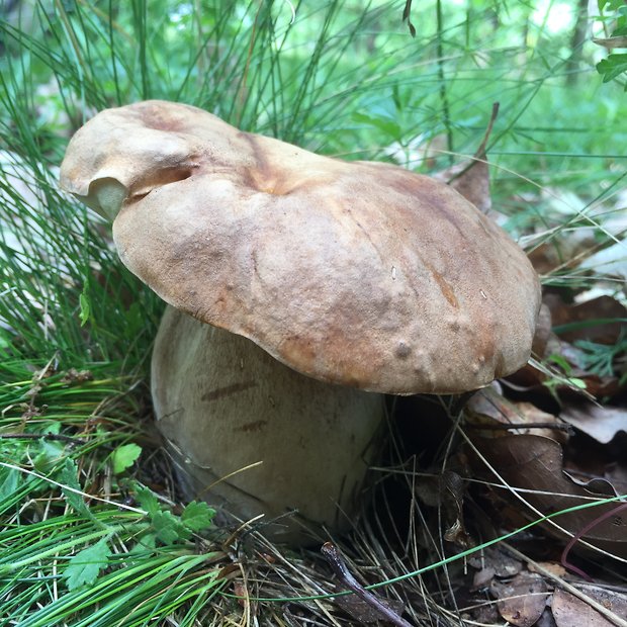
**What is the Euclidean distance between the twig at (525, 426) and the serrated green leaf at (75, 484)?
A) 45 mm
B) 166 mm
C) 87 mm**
B) 166 mm

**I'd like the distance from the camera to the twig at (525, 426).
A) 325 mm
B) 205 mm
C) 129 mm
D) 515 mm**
A) 325 mm

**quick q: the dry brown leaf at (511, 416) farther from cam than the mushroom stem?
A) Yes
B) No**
A) Yes

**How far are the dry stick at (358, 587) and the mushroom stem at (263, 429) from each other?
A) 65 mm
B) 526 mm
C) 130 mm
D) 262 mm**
A) 65 mm

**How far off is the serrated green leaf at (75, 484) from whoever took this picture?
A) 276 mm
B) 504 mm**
A) 276 mm

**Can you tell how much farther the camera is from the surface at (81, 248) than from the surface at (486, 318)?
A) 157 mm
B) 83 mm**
B) 83 mm

